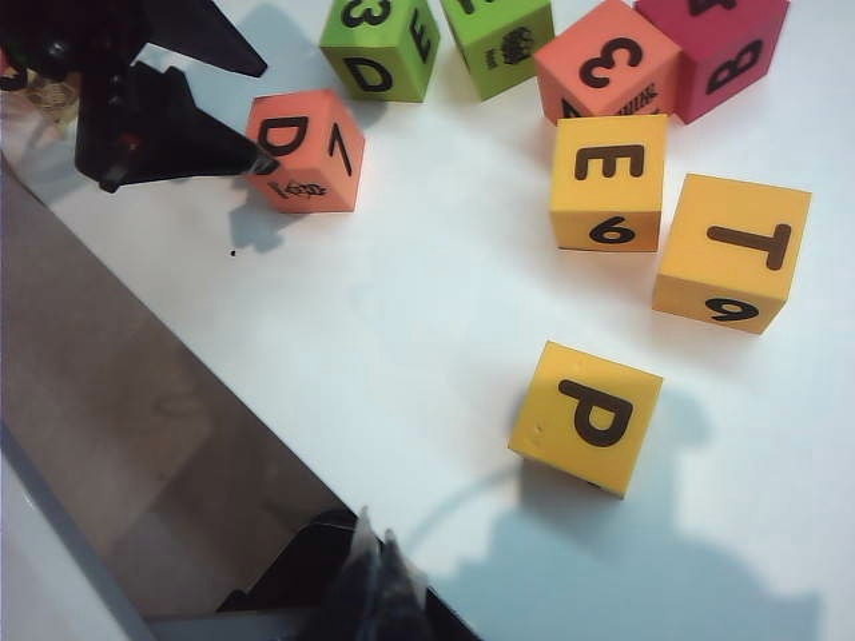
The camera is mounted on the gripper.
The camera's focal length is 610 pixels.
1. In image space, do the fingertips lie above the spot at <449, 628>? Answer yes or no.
Yes
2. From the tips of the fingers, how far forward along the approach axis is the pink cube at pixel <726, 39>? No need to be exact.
26 centimeters
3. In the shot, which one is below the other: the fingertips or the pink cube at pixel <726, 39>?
The fingertips
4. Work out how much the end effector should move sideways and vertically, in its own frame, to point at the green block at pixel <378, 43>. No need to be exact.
3 centimeters to the left, 3 centimeters up
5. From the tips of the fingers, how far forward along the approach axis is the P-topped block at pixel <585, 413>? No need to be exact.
13 centimeters
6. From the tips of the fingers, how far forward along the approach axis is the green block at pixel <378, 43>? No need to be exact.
31 centimeters
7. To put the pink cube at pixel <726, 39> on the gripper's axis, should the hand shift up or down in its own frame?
Up
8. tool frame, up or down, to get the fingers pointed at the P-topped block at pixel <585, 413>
Down
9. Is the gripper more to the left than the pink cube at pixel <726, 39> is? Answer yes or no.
Yes
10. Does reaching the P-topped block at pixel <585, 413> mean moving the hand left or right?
Right
